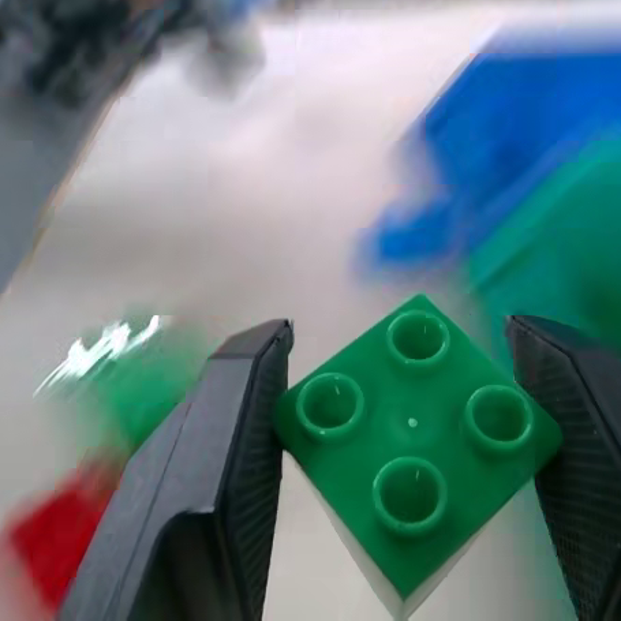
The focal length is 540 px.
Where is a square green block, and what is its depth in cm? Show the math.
Position in the image: (411, 430)
Endpoints: (335, 355), (488, 521)
Apparent size = √((488 − 335)² + (521 − 355)²) = 226 px
Physical size ≈ 3.2 cm
Distance = focal length × physical size / apparent size = 540 × 3.2 / 226 = 7.6 cm
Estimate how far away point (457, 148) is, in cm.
27.9
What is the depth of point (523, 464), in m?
0.07
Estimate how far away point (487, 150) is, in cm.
29.0
